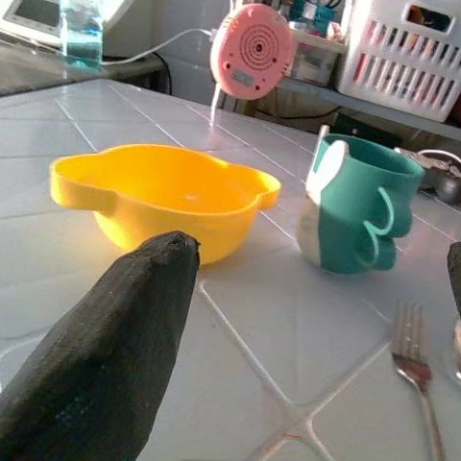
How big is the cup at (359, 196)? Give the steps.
Physical span ≈ 11.4 cm
Endpoints: (338, 273), (375, 143)
Span in pixels = √((375 − 338)² + (273 − 143)²) = 135 px
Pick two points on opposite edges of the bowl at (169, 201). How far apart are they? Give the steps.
Physical span ≈ 11.6 cm
Endpoints: (49, 180), (255, 217)
Span in pixels = √((255 − 49)² + (217 − 180)²) = 209 px
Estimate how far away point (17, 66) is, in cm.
63.0
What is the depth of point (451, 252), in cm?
10.2
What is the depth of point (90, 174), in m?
0.24
